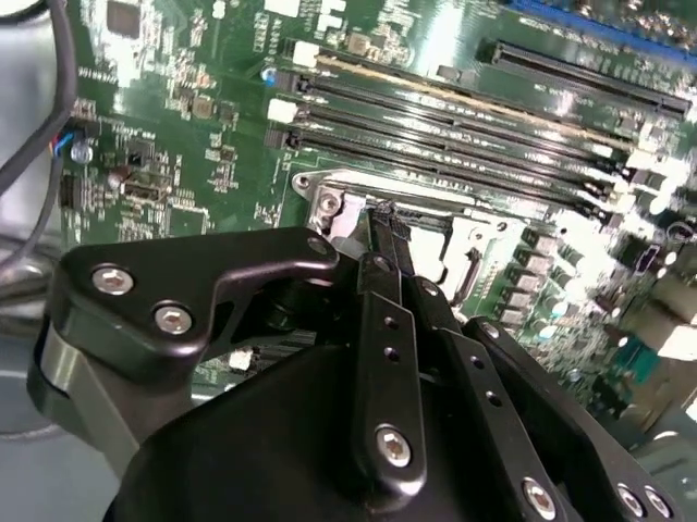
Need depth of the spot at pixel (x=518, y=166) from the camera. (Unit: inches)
approximately 7.4 inches
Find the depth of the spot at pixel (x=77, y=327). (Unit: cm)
approximately 6.9 centimetres
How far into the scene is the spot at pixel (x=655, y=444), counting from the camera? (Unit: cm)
approximately 22.2 centimetres
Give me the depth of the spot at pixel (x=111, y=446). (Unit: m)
approximately 0.068 metres
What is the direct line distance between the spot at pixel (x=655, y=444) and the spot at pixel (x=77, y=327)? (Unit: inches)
approximately 10.6 inches
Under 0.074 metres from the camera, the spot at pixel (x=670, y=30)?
no
